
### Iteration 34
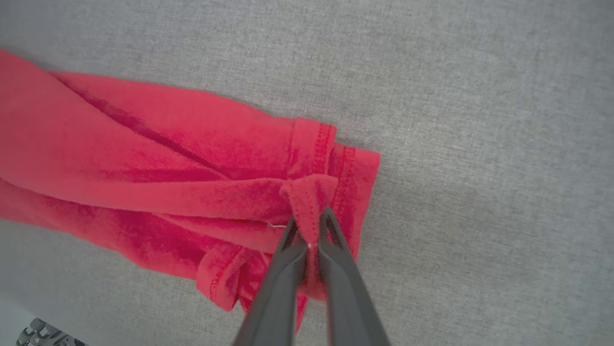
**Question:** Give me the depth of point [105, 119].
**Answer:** 130 millimetres

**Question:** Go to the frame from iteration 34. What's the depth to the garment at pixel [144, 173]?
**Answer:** 129 millimetres

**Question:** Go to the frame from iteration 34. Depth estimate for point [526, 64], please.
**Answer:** 125 millimetres


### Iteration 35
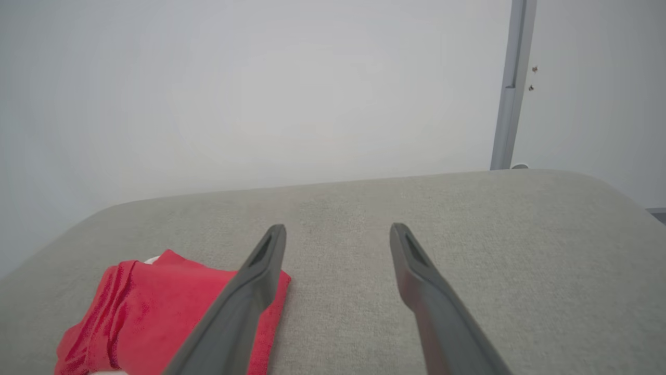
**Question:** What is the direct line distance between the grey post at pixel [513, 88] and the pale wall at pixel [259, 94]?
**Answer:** 581 millimetres

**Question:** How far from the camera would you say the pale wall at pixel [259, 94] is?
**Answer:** 596 millimetres

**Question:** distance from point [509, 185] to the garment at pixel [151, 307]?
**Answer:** 488 millimetres

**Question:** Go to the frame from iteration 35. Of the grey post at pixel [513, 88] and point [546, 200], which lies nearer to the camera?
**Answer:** point [546, 200]

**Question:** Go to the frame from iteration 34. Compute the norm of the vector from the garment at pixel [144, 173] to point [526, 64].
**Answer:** 218 millimetres

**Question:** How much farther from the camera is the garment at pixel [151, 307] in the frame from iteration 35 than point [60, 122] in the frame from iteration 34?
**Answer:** 115 millimetres

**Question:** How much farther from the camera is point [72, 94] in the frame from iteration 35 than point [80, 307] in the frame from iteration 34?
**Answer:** 491 millimetres

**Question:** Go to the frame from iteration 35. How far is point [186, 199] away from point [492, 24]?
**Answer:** 700 millimetres

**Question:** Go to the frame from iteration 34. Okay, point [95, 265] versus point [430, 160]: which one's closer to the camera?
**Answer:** point [430, 160]

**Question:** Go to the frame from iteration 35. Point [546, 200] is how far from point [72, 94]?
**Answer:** 1074 millimetres

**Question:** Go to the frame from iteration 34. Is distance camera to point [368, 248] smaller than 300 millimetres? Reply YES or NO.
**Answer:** YES

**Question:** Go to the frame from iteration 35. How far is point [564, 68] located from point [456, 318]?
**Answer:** 735 millimetres

